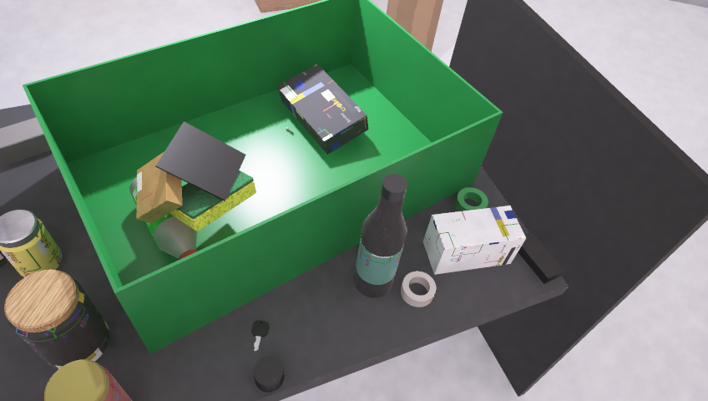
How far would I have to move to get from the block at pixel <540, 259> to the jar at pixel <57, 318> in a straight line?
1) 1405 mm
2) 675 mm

2

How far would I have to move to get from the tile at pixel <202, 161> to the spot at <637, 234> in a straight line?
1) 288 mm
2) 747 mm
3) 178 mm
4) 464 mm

2

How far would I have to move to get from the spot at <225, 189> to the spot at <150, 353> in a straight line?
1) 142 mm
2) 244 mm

2

